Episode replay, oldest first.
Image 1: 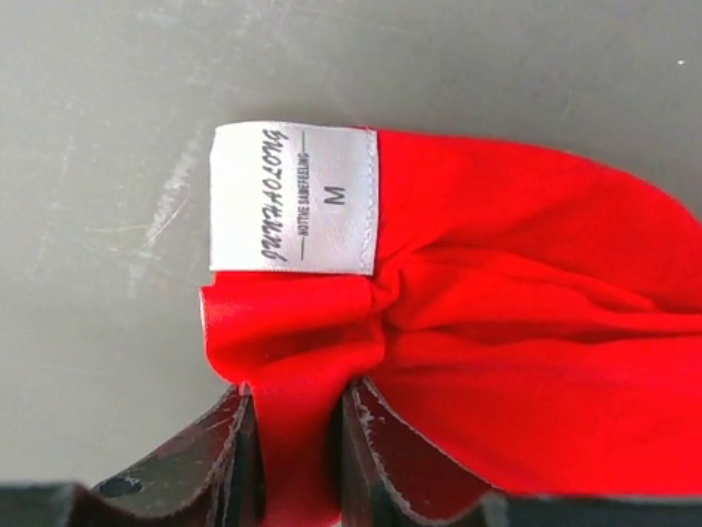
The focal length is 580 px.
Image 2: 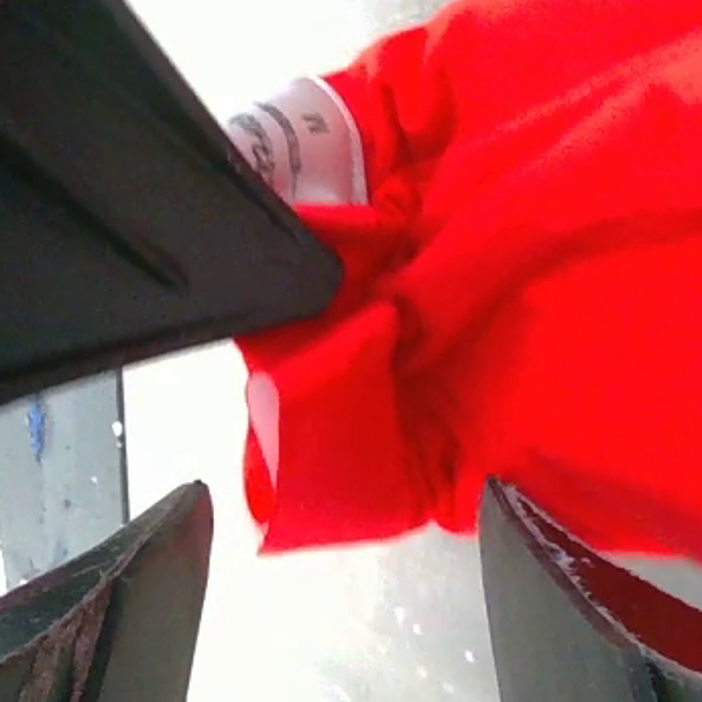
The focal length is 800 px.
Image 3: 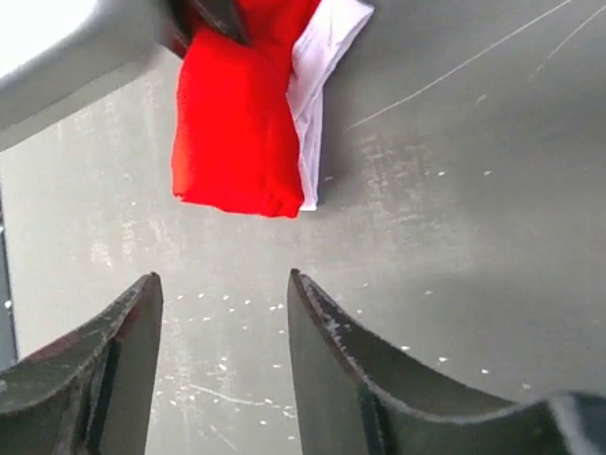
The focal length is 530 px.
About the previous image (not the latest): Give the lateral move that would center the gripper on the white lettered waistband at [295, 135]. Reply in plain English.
I need to move sideways to line up with the white lettered waistband at [295, 135], and the move is 0.8 centimetres to the left.
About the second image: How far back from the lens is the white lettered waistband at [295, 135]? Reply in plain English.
The photo places the white lettered waistband at [295, 135] at a depth of 14.3 centimetres.
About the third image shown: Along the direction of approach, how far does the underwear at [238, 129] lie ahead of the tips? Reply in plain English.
The remaining forward travel before the fingers are even with the underwear at [238, 129] is 6.9 centimetres.
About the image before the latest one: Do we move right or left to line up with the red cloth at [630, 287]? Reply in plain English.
To center on the red cloth at [630, 287], the arm must translate right.
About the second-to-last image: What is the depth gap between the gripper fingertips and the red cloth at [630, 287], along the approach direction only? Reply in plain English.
The forward distance from the fingertips along the gripper's pointing direction to the red cloth at [630, 287] is 1.0 centimetres.
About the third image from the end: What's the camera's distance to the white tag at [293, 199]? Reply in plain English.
The white tag at [293, 199] lies at roughly 12.7 centimetres from the camera.
